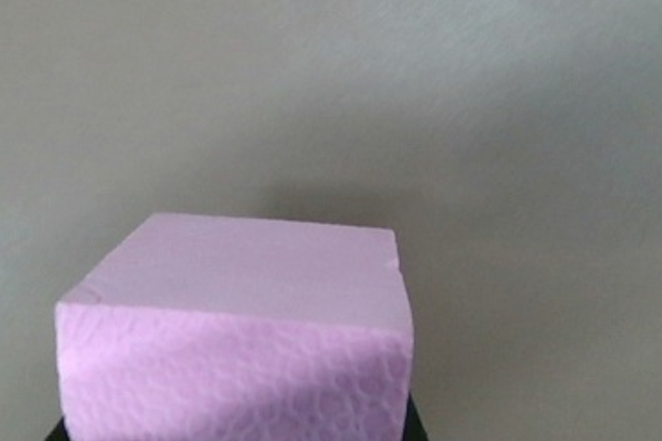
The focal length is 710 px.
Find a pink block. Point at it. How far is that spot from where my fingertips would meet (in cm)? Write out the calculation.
Where the fingertips would meet: pixel (248, 398), depth ≈ 16.4 cm
Pink block: pixel (236, 352), depth ≈ 11.9 cm
Ahead = object depth - fingertip depth = 11.9 - 16.4 = -4.5 cm
Right of the fingertips ≈ 0.1 cm
Down from the fingertips ≈ -2.4 cm
Straight-line distance = √(ahead² + right² + down²) = √((-4.5)² + 0.1² + (-2.4)²) = 5.1 cm
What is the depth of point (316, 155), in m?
0.29
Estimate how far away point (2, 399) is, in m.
0.32
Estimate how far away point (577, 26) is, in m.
0.27
